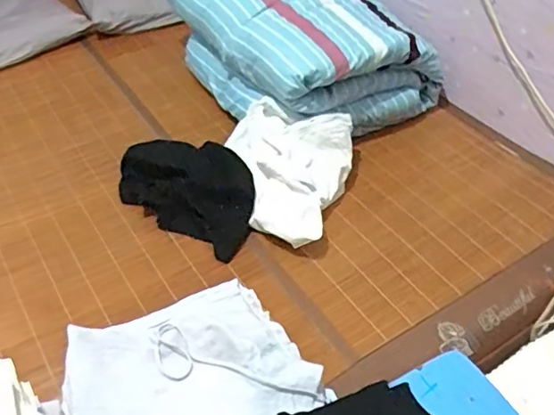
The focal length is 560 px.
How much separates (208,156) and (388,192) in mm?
446

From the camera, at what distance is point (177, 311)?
80.3 cm

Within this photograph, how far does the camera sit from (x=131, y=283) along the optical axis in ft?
3.82

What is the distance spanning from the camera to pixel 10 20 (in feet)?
5.41

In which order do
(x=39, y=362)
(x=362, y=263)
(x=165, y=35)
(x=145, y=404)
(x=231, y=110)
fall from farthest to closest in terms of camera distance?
(x=165, y=35)
(x=231, y=110)
(x=362, y=263)
(x=39, y=362)
(x=145, y=404)

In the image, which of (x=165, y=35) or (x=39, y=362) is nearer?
(x=39, y=362)

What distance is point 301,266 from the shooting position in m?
1.16

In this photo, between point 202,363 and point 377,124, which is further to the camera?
point 377,124

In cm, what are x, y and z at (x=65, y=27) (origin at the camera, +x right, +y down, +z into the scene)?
(-65.5, -56.0, 173.7)

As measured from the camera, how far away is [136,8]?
1.77m

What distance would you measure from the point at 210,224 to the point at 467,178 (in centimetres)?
62.9

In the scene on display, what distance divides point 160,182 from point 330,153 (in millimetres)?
404

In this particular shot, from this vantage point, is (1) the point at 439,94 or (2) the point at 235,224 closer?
(2) the point at 235,224

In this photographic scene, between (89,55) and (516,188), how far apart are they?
4.232 feet

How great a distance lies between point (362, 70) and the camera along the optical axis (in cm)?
128.1

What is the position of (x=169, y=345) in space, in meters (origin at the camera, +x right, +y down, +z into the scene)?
(-0.147, 0.189, 0.762)

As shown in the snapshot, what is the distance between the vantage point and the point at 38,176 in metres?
1.37

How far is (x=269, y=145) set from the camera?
4.233ft

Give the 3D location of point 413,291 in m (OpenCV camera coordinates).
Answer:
(0.273, 0.169, 1.122)

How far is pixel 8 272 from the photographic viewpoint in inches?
46.28

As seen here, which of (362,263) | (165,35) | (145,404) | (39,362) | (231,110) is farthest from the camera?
(165,35)

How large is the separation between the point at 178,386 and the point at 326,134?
2.384ft

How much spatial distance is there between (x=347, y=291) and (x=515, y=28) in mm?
762
